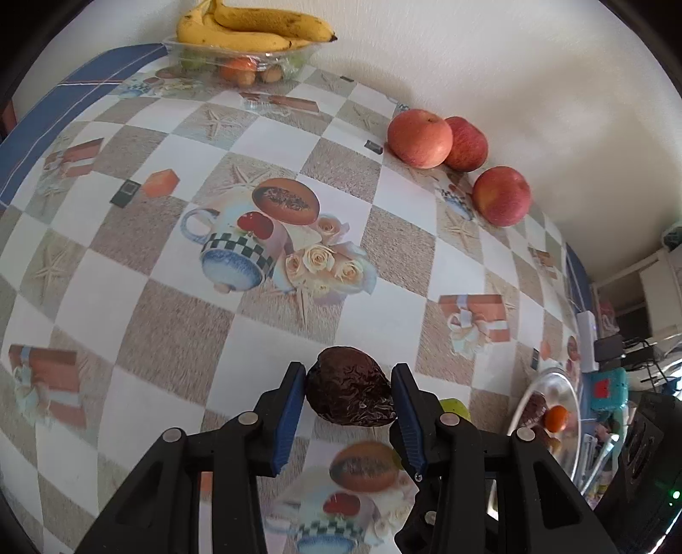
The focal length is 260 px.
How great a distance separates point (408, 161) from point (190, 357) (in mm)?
266

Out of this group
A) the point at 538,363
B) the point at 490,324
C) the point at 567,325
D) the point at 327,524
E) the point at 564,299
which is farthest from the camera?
the point at 564,299

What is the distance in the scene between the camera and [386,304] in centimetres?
19.0

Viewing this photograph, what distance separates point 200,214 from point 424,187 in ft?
0.696

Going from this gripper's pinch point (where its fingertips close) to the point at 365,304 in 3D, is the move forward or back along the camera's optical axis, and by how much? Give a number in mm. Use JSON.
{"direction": "forward", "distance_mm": 53}

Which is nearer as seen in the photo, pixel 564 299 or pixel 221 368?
pixel 221 368

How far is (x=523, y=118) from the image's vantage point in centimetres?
26.1

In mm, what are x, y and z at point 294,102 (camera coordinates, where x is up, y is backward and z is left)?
(219, -228, 56)

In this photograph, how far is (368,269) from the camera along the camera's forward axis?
0.192 meters

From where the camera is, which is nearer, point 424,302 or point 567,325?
point 424,302

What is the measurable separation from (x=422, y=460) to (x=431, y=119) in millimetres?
286

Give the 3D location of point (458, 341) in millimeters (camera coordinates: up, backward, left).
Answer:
(-36, -206, -96)

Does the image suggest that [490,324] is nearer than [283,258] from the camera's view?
No

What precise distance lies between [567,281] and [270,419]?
535mm

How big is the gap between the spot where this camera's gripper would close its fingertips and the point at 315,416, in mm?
45

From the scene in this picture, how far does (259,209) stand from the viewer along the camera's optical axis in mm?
173

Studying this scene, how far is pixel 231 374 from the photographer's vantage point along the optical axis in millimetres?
138

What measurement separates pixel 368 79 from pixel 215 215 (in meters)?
0.320

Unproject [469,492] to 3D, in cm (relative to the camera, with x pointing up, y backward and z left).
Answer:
(-4.5, -4.4, -2.9)

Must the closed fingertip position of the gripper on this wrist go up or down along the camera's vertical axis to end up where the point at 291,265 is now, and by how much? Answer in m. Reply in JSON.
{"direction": "up", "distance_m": 0.057}

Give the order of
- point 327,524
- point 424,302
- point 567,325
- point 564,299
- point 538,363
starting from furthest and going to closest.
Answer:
point 564,299, point 567,325, point 538,363, point 424,302, point 327,524

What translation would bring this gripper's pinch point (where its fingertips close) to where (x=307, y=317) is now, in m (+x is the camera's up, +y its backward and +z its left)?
(0.023, -0.036, 0.024)

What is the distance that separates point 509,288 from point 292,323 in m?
0.233

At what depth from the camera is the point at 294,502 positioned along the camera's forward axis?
124 millimetres

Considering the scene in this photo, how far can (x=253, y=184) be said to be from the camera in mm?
176

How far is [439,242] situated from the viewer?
0.740 feet

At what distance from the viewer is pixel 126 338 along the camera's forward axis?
0.117 metres
